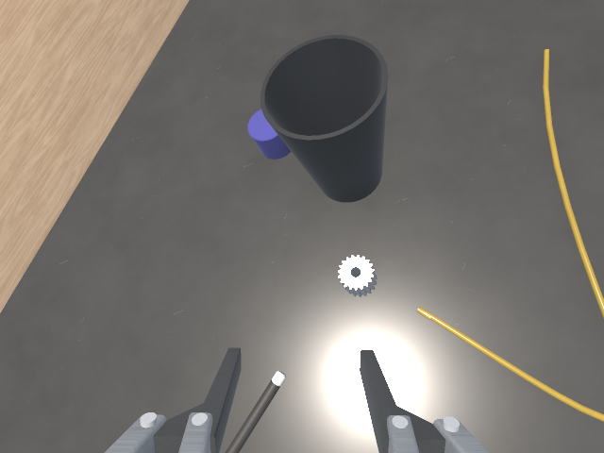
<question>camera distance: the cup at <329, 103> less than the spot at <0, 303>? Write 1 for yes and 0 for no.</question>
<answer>1</answer>
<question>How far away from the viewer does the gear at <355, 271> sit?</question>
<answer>28.9 centimeters</answer>
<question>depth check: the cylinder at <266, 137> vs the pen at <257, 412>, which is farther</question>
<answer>the cylinder</answer>
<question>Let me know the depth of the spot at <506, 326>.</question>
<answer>26.1 centimeters</answer>
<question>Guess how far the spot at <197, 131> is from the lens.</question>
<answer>40.7 centimeters</answer>
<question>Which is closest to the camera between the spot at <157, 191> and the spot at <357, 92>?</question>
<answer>the spot at <357, 92></answer>
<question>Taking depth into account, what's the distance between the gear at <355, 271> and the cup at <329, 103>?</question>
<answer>13.3 centimeters</answer>
